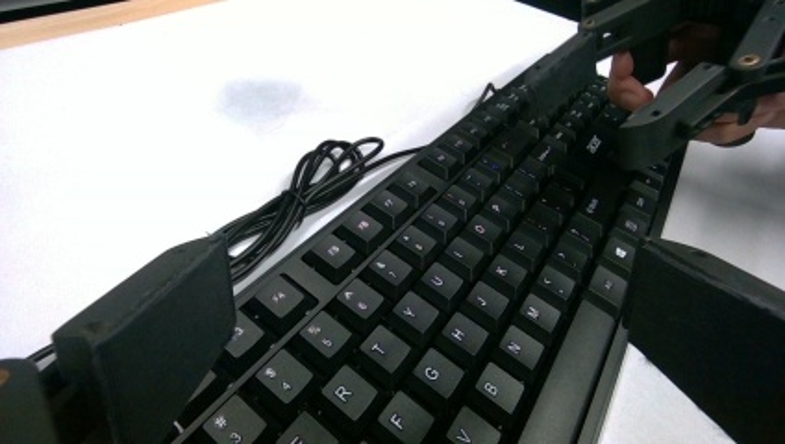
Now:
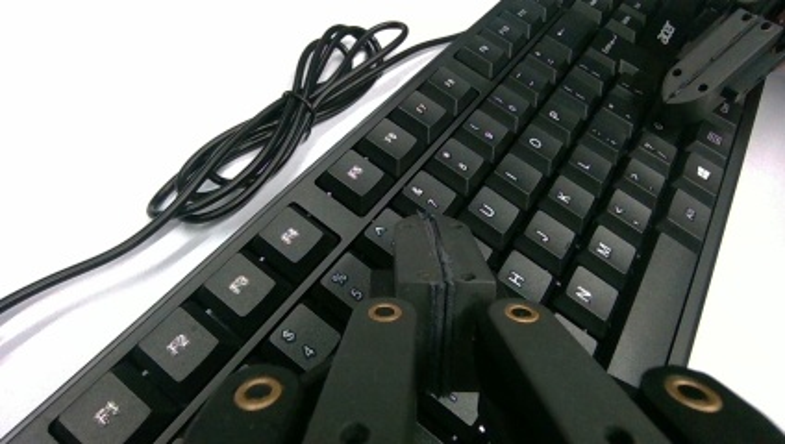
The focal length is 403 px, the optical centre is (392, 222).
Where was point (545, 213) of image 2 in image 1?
[484, 283]
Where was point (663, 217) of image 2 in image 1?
[586, 287]
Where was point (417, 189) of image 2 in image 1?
[381, 264]
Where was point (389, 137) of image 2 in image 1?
[362, 225]
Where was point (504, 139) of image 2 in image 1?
[454, 226]
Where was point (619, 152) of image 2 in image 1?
[549, 237]
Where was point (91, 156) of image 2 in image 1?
[128, 238]
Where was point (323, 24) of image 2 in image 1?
[318, 139]
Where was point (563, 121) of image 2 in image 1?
[504, 212]
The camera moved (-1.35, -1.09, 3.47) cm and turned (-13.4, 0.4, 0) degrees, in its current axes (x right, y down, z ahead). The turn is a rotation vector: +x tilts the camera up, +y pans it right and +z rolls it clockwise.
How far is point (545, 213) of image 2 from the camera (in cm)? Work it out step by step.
In image 1: (484, 283)
Lens distortion: small
With the camera's turn undone = (484, 283) rotated by (13.4, -0.4, 0) degrees = (480, 188)
Parallax in x = 480 - 545 = -65 px
Pixels from centre = 480 - 392 = 88 px
Depth = (focal length × move right - pixels from centre × move ahead) / parallax = (403 × (-1.35) - 88 × 3.47) / (-65) = (-544.05 - 305.36) / (-65) = -849.41 / (-65) = 13.1 cm
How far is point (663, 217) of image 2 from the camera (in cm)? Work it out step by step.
In image 1: (586, 287)
Lens distortion: small
With the camera's turn undone = (586, 287) rotated by (13.4, -0.4, 0) degrees = (581, 192)
Parallax in x = 581 - 663 = -82 px
Pixels from centre = 581 - 392 = 189 px
Depth = (focal length × move right - pixels from centre × move ahead) / parallax = (403 × (-1.35) - 189 × 3.47) / (-82) = (-544.05 - 655.83) / (-82) = -1199.88 / (-82) = 14.6 cm
